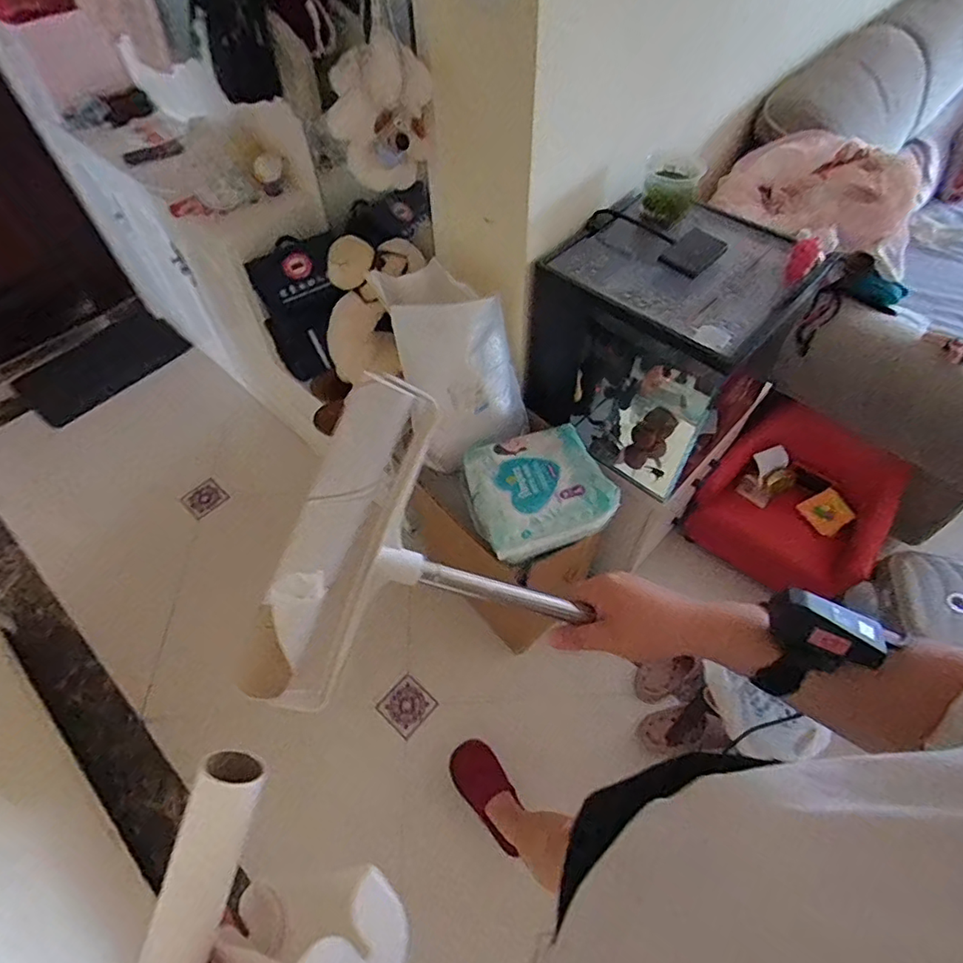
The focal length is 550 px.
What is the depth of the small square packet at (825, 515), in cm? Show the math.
Edge pixels: (805, 499), (835, 535)
Actual size ≈ 13.6 cm
Size in the image = √((835 − 805)² + (535 − 499)²) = 47 px
Distance from the camera = focal length × actual size / size in the image = 550 × 13.6 / 47 = 159.1 cm
